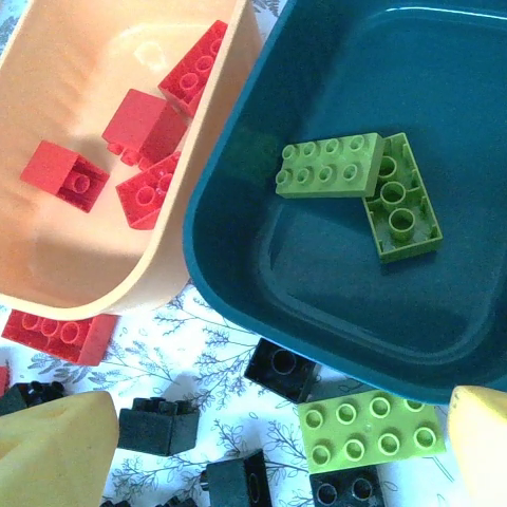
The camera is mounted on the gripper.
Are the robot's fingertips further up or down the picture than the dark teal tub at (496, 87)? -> Down
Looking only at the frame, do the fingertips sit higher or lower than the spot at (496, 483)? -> Higher
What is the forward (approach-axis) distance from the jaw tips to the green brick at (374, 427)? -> Approx. 6.9 cm
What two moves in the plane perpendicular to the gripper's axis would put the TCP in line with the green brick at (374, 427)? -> Right by 4.4 cm and down by 8.2 cm
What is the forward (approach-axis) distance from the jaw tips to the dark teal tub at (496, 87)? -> Approx. 18.9 cm
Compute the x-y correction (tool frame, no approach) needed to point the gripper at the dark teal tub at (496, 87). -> Right by 12.9 cm and up by 5.9 cm
